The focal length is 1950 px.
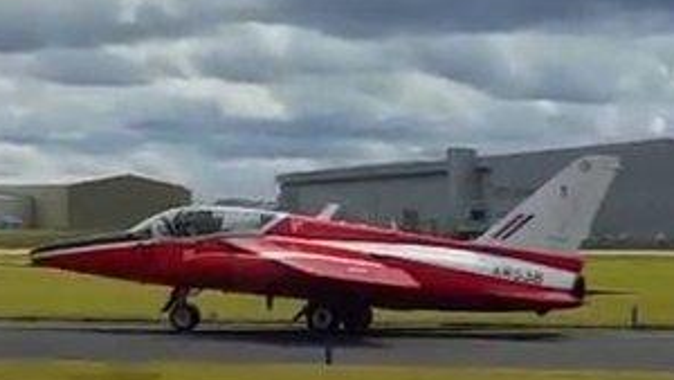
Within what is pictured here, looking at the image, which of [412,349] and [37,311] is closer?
[412,349]

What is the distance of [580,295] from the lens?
46.1 metres

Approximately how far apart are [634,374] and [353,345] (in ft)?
29.7

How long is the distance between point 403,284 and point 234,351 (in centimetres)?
858

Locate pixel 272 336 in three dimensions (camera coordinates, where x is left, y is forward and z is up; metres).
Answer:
(1.39, 42.32, -3.16)

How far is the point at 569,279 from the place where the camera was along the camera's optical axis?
151 feet

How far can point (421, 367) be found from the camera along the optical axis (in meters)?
33.2

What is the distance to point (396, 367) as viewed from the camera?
32.9m

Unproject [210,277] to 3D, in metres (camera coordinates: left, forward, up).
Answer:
(2.89, 44.36, -1.99)

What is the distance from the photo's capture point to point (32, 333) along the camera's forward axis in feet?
136

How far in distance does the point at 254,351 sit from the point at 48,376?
776 cm

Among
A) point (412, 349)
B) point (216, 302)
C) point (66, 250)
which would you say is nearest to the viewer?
point (412, 349)

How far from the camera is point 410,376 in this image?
99.7 feet

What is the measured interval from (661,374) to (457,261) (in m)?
13.4

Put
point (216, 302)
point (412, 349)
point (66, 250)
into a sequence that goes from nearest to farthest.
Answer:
point (412, 349)
point (66, 250)
point (216, 302)

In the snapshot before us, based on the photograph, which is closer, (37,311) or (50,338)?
(50,338)

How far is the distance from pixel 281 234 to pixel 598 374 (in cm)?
1469

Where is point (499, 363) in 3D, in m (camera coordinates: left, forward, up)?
(-2.92, 35.13, -3.10)

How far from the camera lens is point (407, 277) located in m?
44.7

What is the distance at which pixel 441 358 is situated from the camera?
3595 cm

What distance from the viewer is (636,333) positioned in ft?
146

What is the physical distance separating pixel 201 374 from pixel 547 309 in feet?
56.6
